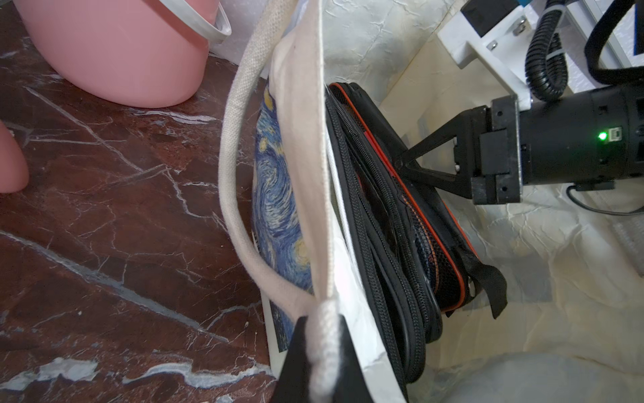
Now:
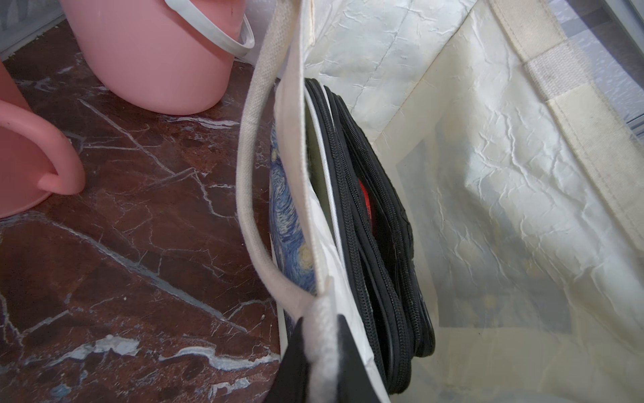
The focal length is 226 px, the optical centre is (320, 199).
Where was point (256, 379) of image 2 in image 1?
[240, 395]
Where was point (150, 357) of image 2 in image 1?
[112, 380]
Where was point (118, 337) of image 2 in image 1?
[70, 359]
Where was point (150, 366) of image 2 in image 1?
[111, 391]
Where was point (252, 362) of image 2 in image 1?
[235, 376]
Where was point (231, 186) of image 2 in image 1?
[209, 184]
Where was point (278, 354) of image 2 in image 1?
[265, 364]
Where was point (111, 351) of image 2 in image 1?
[60, 377]
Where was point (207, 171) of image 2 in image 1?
[181, 168]
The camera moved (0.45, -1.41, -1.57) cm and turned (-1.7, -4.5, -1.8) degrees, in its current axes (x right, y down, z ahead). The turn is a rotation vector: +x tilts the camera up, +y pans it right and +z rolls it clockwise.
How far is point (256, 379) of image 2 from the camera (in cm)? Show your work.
Match in image 1: (240, 395)
Lens distortion: small, but non-square pixels can throw off triangulation
Depth ~ 22.7 cm
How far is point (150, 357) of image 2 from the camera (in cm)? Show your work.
Match in image 1: (112, 380)
Lens distortion: small, but non-square pixels can throw off triangulation
Depth ~ 20.1 cm
